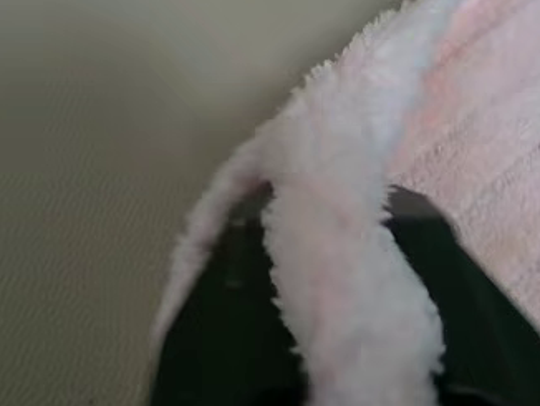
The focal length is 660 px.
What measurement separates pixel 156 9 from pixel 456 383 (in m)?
0.10

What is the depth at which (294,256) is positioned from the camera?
0.07m

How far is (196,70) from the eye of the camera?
0.412 ft

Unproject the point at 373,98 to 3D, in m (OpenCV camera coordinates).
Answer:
(0.012, -0.013, 0.078)

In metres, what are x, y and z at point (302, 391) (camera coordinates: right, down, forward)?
(0.003, 0.016, 0.058)

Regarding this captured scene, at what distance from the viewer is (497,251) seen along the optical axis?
0.10 m

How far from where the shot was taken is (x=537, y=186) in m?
0.11

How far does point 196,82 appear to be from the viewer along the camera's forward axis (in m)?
0.12

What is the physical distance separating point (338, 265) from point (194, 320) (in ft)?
0.05

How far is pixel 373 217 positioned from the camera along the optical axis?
0.218 ft

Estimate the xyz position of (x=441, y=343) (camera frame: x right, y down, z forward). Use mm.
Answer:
(16, 13, 61)

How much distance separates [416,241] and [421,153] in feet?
0.12

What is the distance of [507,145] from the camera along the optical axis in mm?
109

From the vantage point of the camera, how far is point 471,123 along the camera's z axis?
0.351ft

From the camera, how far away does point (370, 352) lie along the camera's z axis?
0.06m

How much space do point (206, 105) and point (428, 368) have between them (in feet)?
0.25

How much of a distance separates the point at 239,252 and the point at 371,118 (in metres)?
0.02
